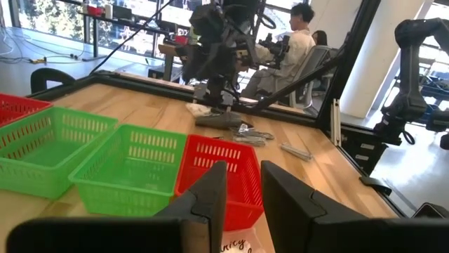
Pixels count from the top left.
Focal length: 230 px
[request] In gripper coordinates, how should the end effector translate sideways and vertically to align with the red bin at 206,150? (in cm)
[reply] left 4.4, down 11.1
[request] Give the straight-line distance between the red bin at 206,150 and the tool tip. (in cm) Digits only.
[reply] 28.1
